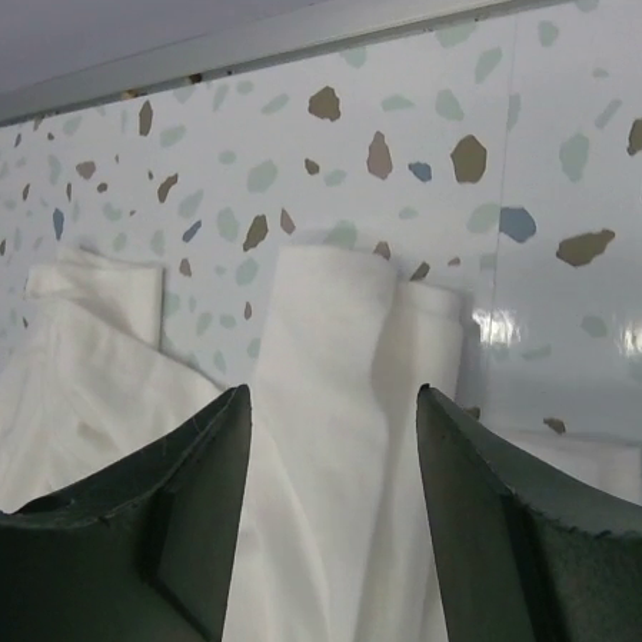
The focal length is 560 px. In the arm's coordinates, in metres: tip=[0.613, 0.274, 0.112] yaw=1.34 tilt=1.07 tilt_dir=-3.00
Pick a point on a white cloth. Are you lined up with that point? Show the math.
White cloth: at (333, 588)
Where the gripper would land if it went straight down: (455, 393)
Gap right in the picture: about -0.042 m
Gap up in the picture: about -0.077 m
Picture right, in the arm's axes = (cos(yaw), sin(yaw)) = (cos(1.34), sin(1.34)) = (0.229, 0.973)
Picture up, in the arm's axes = (-sin(yaw), cos(yaw)) = (-0.973, 0.229)
Move = gap right * picture right + gap up * picture up = -0.042 * (0.229, 0.973) + (-0.077) * (-0.973, 0.229) = (0.065, -0.058) m
Goal = tip + move = (0.613, 0.274) + (0.065, -0.058) = (0.678, 0.216) m
Length of the move = sqrt(0.065^2 + (-0.058)^2) = 0.087 m
Lined up (within 0.02 m)? 0.087 >= 0.02, so no
